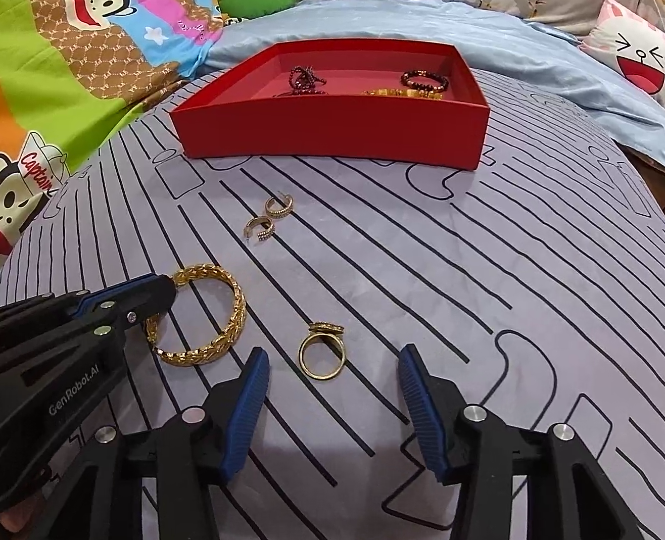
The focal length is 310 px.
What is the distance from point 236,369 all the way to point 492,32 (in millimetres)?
863

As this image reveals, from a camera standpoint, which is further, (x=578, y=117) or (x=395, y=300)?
(x=578, y=117)

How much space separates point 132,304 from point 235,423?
83 millimetres

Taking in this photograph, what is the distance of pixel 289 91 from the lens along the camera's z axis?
1.066 ft

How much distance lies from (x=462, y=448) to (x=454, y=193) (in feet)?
0.52

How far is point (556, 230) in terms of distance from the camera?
16.0 cm

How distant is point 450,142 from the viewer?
0.18 meters

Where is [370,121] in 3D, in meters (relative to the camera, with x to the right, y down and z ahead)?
(0.025, -0.097, 0.188)

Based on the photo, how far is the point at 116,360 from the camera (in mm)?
86

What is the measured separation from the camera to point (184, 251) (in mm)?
179

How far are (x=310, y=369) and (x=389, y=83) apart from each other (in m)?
0.34

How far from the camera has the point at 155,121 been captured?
335 millimetres

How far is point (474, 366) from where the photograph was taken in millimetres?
119

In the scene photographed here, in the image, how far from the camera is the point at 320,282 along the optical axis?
0.507 feet

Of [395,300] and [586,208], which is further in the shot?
[586,208]

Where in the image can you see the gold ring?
(321, 352)

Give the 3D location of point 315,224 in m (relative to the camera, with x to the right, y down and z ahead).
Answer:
(-0.010, -0.026, 0.180)

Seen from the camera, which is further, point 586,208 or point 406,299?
point 586,208
